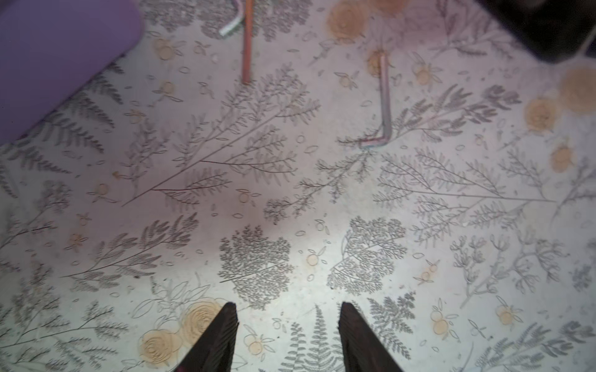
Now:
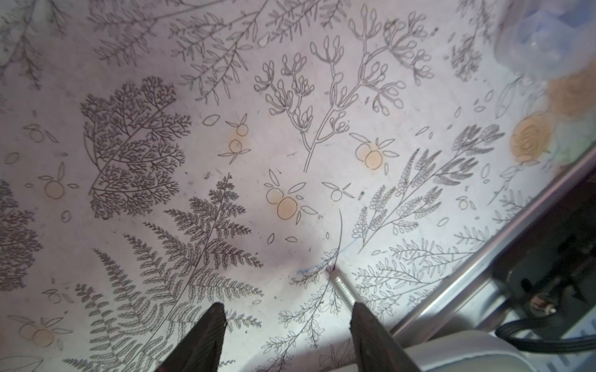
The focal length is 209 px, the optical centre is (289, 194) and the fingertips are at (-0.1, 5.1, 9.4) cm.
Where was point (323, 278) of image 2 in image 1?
out of view
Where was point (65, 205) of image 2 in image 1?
[313, 271]
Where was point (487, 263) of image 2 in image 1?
out of view
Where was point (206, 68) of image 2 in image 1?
[428, 226]
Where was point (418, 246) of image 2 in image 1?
out of view
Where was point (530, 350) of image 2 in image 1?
out of view
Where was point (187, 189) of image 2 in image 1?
[386, 290]
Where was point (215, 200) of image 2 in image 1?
[399, 303]
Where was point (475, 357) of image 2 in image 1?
out of view
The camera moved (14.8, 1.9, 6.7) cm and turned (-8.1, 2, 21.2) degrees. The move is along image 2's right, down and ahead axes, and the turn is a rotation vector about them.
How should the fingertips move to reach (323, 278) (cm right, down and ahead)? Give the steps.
Match in image 1: out of view, so can't triangulate
Depth by eye ≈ 13.1 cm
Right of the camera ≈ 2.2 cm
Down from the camera ≈ 4.9 cm
Offset = (right, down, depth) - fingertips = (2.2, 4.9, 13.1) - (-0.1, 5.1, 9.4) = (2.3, -0.2, 3.7) cm
Between the fingers? no
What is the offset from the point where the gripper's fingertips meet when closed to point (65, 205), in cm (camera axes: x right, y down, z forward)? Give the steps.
Match in image 1: (313, 271)
Lens distortion: small
With the camera's turn undone = (313, 271) rotated by (8.1, -2, -21.2) degrees = (325, 227)
Parallax in x = 325 - 65 = 260 px
Pixels from centre = 325 - 289 = 36 px
Depth = (focal length × move right - pixels from centre × move ahead) / parallax = (209 × 14.8 - 36 × 6.7) / 260 = (3093.2 - 241.2) / 260 = 2852 / 260 = 11.0 cm
Right of the camera = (x - centre x) × depth / focal length = (65 - 289) × 11.0 / 209 = -11.8 cm
Down from the camera = (y - centre y) × depth / focal length = (205 - 194) × 11.0 / 209 = 0.6 cm
Offset = (right, down, depth) - fingertips = (-11.8, 0.6, 11.0) - (-0.1, 5.1, 9.4) = (-11.7, -4.5, 1.6) cm
Between the fingers? no
